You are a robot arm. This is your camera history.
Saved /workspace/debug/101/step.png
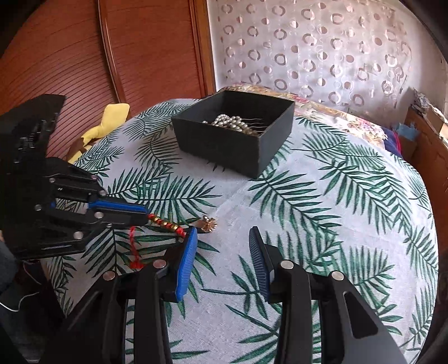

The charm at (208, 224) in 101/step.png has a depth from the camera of 15.8 cm.
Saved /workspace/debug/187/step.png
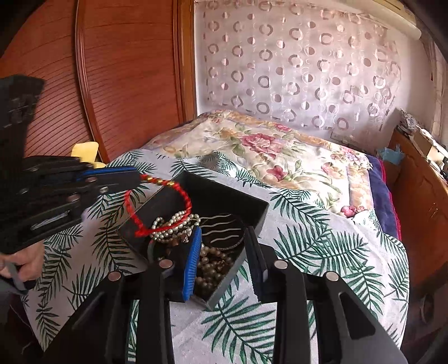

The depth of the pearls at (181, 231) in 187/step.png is 20.8 cm.
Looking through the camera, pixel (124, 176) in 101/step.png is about 22.9 cm away.
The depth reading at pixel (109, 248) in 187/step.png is 20.6 cm.
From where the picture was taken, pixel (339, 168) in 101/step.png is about 19.7 cm away.
